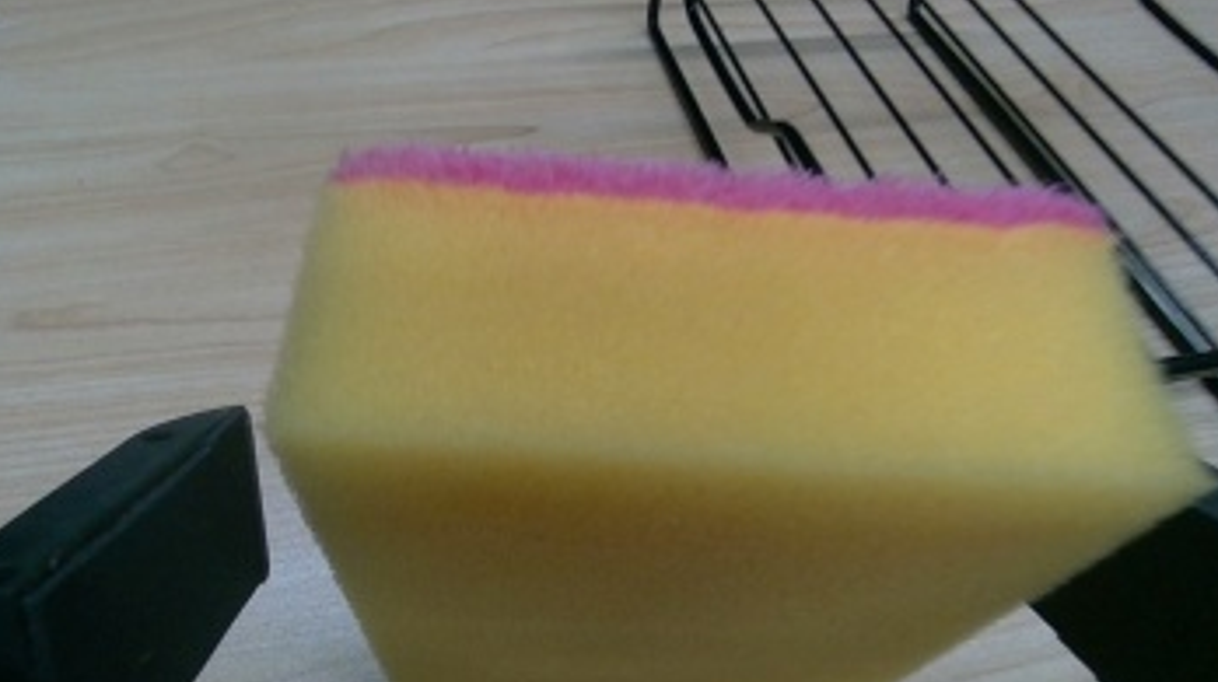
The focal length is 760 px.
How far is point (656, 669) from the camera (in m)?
0.091
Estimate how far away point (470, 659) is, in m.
0.088
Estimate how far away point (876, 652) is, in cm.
8.4
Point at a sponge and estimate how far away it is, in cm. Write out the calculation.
Pixel: (722, 459)
Endpoints: (274, 444), (1194, 459)
Size in pixels = √((1194 - 274)² + (459 - 444)²) = 920 px
Real size ≈ 6.2 cm
Distance = focal length · real size / size in pixels = 760 · 6.2 / 920 = 5.1 cm
